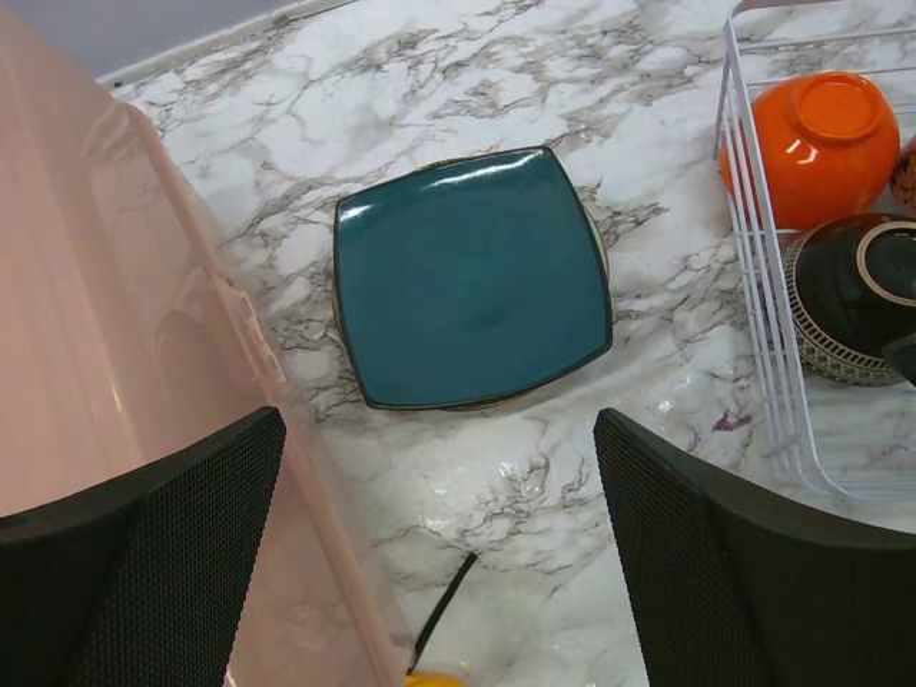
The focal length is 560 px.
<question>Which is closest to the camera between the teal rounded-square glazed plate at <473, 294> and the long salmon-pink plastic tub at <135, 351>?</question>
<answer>The long salmon-pink plastic tub</answer>
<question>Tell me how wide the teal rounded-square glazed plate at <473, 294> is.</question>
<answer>19.0 cm</answer>
